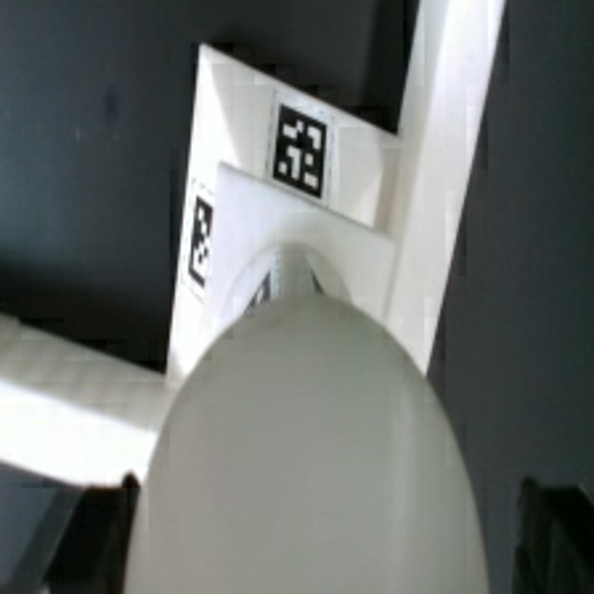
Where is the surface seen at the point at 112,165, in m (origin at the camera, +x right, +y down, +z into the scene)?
(-0.080, -0.030, 0.178)

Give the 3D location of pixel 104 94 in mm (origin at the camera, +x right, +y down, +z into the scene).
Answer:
(-81, -46, 173)

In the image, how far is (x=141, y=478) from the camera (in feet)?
0.558

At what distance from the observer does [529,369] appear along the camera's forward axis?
0.703 ft

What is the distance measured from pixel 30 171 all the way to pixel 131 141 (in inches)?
1.65

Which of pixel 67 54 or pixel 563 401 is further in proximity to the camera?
pixel 563 401

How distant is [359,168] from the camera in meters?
0.173

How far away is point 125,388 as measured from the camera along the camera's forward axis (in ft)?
0.589

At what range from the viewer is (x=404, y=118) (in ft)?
0.593

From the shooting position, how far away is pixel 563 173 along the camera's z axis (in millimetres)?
198

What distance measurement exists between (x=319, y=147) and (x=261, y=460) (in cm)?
11.6

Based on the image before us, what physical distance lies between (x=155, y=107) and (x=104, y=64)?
2.1 centimetres

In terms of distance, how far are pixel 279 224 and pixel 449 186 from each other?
73mm

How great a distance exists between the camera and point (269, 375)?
6.9cm

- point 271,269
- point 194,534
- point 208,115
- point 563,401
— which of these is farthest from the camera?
point 563,401

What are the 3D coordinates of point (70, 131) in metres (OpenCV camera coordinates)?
(-0.095, -0.037, 0.174)

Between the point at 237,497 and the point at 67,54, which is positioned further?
the point at 67,54

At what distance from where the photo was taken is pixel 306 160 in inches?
6.61

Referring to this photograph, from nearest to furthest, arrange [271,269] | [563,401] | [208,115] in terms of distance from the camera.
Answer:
[271,269] < [208,115] < [563,401]

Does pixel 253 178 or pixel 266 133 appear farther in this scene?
pixel 266 133

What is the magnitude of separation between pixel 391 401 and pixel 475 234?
0.148 m

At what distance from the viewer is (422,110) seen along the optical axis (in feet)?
0.532

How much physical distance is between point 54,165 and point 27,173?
0.011m
